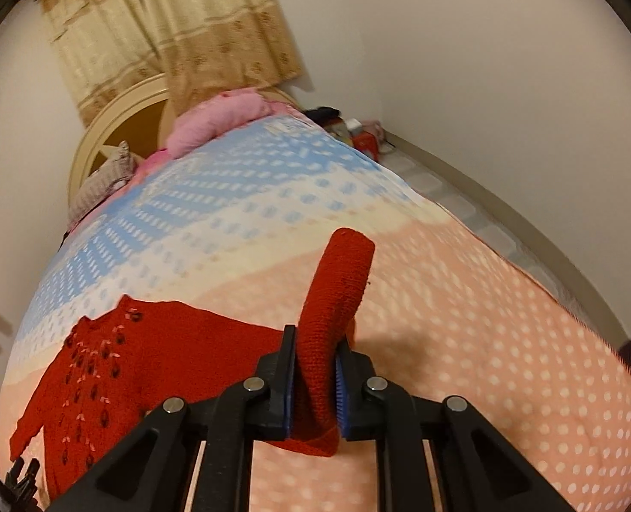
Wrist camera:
Input: camera distance: pixel (401, 227) less than pixel (449, 111)? Return a boolean.
Output: true
Input: how far away is pixel (386, 128) from the camera in this shot
Round it. Say it as you would aloud.
Output: one hundred eighty-three centimetres
Input: Could you estimate how far pixel (153, 118) is from the camera? Round it. Say it as you would aloud.
Output: one hundred thirty-two centimetres
Input: What's the straight distance from pixel (386, 128) over to pixel (401, 227)? Round it. Say it as you would aloud.
Output: one hundred seventy-nine centimetres
Input: depth check: pixel (341, 244) beyond pixel (365, 417)? Return a boolean.
Output: true
Input: Work out how far pixel (108, 137) is from the camera's viewpoint. Round it. Say it as you would aloud.
Output: one hundred twenty-seven centimetres
Input: What is the direct line distance between pixel (365, 417) and pixel (449, 111)? Round it. Say it as you would aloud.
Output: one hundred forty-nine centimetres
Input: What distance separates pixel (108, 137) from pixel (341, 244)? Round it. Say it as you would aloud.
Output: two hundred two centimetres
